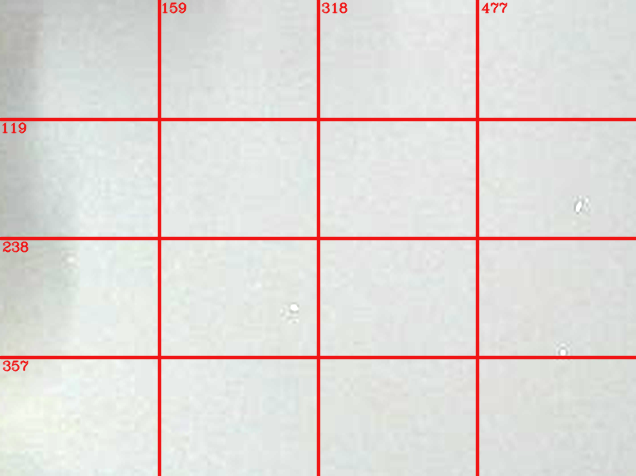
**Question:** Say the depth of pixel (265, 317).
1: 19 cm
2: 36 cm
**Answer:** 2

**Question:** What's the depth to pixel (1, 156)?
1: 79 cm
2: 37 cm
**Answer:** 2

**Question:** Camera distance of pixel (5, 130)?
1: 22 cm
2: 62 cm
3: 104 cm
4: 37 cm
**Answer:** 4

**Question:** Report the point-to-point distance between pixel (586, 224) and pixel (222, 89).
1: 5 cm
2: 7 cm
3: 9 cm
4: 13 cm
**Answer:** 4

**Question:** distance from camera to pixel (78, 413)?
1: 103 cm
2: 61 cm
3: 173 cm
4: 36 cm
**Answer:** 4

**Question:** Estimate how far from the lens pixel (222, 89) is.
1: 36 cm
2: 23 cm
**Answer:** 1

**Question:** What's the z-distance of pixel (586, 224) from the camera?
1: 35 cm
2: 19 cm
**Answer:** 1

